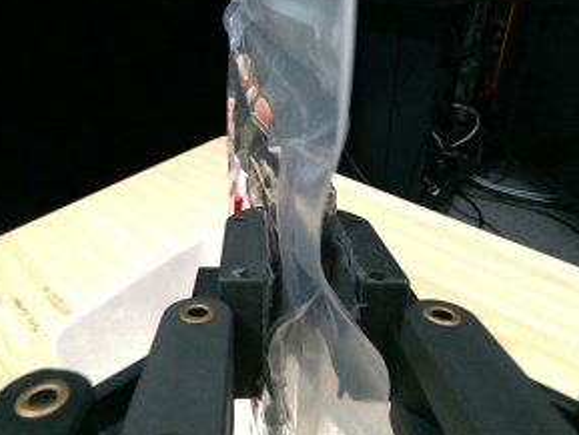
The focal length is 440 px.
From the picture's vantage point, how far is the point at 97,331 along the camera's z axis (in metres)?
0.224

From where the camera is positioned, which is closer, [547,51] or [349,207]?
[349,207]

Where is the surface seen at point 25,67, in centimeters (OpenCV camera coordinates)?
(-48.9, -27.9, 75.7)

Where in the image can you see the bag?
(291, 93)

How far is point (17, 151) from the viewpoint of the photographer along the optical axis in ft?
2.607

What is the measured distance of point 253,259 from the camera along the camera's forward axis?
0.082m

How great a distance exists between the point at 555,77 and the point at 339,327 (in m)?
1.621

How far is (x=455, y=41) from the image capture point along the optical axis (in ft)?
4.824

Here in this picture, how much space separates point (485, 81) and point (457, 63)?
0.562 ft

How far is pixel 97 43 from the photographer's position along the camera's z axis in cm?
83.2

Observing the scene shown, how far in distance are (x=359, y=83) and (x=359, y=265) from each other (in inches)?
53.40

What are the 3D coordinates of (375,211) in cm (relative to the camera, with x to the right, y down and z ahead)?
(8.3, -0.6, 43.9)

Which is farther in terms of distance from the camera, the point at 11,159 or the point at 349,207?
the point at 11,159

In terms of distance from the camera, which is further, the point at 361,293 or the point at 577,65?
the point at 577,65

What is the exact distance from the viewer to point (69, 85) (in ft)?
2.692

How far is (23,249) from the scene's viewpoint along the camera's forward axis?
1.328ft

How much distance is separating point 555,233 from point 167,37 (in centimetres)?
132.4

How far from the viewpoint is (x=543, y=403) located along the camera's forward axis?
5.5 centimetres
